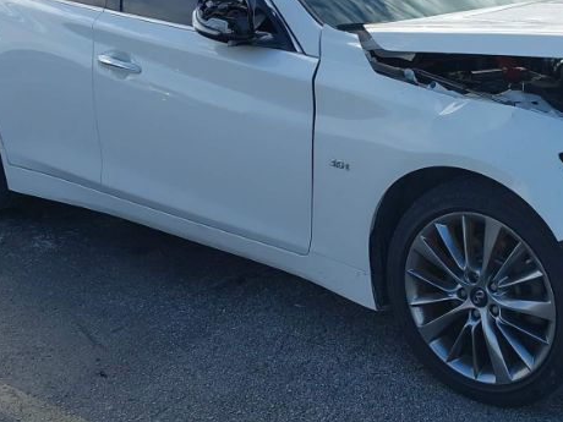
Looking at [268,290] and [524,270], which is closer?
[524,270]

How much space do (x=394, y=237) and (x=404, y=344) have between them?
63 cm

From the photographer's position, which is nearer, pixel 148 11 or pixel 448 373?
pixel 448 373

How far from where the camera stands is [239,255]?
176 inches

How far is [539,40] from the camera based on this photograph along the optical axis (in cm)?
358

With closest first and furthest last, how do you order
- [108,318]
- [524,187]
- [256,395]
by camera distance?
[524,187] → [256,395] → [108,318]

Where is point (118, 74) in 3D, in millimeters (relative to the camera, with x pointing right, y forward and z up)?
(-713, 4742, 606)

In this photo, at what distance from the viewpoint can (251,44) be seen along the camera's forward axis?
418 centimetres

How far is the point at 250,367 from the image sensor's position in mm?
4155

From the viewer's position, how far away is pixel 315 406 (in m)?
3.84

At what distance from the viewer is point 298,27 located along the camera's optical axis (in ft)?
13.5

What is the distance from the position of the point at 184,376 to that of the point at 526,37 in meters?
1.81

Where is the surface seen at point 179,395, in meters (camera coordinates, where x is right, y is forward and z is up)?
(-0.37, 3.98, -0.68)

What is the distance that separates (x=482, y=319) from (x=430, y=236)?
0.35 metres

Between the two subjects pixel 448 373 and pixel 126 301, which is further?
pixel 126 301

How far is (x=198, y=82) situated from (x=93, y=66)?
70 centimetres

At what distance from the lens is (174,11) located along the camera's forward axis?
4613mm

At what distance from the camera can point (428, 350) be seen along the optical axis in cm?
383

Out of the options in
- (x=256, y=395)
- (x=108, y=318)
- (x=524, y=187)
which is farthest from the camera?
(x=108, y=318)

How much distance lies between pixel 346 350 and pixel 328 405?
43cm

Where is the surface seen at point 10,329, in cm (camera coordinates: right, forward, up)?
(-113, 465, -50)

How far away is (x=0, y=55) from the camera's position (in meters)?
5.41

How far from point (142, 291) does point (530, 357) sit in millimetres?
2017
